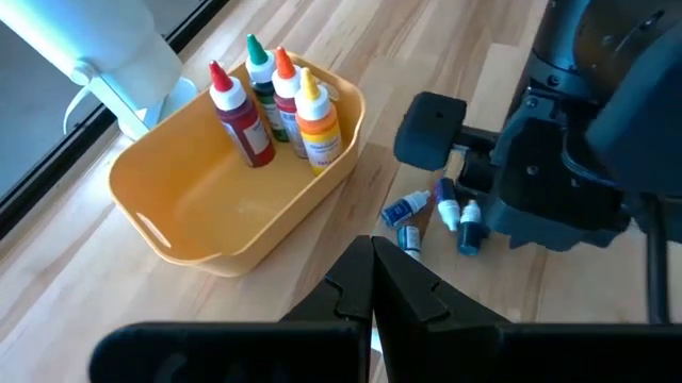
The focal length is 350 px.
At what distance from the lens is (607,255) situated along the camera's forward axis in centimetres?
27.6

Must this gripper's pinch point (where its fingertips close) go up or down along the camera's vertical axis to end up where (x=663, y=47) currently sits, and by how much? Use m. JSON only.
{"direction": "up", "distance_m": 0.058}

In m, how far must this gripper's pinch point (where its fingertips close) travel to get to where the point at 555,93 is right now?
0.142

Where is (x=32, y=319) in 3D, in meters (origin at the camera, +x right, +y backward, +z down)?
(-0.284, -0.312, 0.115)

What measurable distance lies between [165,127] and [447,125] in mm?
243

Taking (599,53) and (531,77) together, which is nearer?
(599,53)

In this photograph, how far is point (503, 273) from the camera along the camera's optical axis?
0.919 ft

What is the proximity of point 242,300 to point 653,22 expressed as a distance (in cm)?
30.0

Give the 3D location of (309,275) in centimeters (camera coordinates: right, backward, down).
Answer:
(-2.9, -30.1, 7.1)

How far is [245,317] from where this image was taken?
0.288m

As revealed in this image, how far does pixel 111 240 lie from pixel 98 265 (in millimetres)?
26

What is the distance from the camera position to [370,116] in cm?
38.6

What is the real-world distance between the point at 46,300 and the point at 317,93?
12.53 inches

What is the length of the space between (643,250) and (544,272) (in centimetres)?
8.2

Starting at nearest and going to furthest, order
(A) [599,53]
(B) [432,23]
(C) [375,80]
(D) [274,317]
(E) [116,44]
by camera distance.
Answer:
(A) [599,53] → (D) [274,317] → (E) [116,44] → (C) [375,80] → (B) [432,23]

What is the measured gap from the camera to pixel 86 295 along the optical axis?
318 mm

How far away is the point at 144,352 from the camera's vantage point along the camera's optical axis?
0.035 meters

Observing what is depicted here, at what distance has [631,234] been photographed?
0.282 meters

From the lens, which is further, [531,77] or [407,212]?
[407,212]

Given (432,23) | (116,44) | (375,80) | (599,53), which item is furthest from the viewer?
(432,23)

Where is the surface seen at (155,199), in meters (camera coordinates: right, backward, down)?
(-0.179, -0.326, 0.005)

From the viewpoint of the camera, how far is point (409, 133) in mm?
234

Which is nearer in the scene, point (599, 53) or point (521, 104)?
point (599, 53)

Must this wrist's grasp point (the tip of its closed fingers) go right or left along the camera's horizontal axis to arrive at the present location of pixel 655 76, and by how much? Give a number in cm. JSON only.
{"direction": "right", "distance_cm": 7.4}

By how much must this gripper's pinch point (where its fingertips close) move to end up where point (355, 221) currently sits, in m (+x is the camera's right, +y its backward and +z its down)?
(0.001, -0.212, 0.007)

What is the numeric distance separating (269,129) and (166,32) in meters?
0.269

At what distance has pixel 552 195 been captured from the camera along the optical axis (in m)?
0.163
